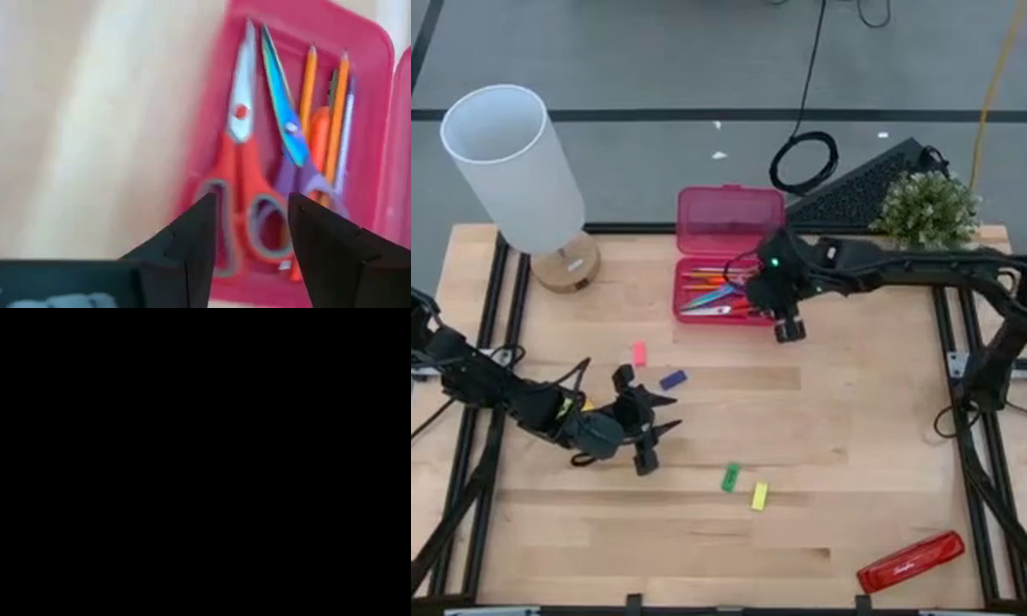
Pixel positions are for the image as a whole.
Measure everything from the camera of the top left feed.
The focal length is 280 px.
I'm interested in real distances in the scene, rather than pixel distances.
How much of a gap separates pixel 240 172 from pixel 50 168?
0.119 meters

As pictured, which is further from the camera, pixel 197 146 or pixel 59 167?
pixel 197 146

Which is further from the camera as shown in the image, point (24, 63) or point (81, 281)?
point (24, 63)

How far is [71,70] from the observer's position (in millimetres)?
185

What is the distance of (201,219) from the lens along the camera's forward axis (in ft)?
0.263

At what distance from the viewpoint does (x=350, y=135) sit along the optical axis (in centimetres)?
21.9

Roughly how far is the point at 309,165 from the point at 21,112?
0.190 m

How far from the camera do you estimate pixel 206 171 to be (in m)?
0.193

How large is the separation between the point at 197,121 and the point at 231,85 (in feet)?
0.123

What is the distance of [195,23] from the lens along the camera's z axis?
0.210 m

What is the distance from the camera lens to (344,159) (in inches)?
8.38

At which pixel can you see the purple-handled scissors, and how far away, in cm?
(293, 149), 20.0 cm

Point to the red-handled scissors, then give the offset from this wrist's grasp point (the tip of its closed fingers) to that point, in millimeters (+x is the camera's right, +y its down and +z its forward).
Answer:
[239,180], offset (5, -1, 80)

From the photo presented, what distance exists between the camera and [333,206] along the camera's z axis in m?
0.194

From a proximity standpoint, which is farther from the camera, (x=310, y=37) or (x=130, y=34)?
(x=310, y=37)

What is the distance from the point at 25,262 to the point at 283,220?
0.173 metres

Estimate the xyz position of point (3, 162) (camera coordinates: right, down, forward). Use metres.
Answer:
(-0.117, 0.005, 0.169)

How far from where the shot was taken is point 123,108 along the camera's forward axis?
7.45 inches

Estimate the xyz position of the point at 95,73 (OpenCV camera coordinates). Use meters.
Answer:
(-0.072, -0.053, 0.188)
